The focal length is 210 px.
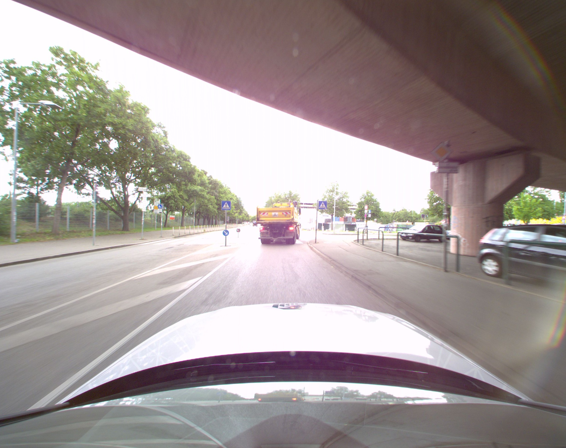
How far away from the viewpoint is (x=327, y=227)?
168 feet

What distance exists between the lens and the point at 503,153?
970 cm

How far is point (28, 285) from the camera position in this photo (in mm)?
5166

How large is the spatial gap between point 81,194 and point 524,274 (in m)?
32.3

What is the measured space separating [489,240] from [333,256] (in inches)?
185

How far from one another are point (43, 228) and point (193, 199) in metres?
31.2

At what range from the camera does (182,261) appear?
809 cm

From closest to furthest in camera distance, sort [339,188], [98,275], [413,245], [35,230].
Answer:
[98,275] → [413,245] → [35,230] → [339,188]

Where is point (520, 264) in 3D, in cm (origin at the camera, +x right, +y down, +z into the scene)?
(561, 99, 508)

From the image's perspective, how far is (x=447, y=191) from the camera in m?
11.3

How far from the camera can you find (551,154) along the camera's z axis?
983cm

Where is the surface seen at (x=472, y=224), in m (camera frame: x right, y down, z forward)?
(8.90, 0.10, 10.14)

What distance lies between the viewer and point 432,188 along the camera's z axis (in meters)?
12.0

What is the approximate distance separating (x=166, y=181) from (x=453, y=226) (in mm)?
25498

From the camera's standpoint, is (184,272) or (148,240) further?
(148,240)

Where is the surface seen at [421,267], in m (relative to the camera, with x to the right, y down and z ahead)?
(4.12, 1.35, 6.50)

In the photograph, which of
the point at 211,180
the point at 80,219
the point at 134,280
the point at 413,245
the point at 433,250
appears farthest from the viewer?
the point at 211,180

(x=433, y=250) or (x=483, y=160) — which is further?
(x=433, y=250)

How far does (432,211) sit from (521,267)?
93.5 ft

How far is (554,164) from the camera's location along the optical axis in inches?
437

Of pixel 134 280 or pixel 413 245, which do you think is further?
pixel 413 245

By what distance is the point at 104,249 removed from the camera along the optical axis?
39.9 feet

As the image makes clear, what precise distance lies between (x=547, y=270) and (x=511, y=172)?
268 inches
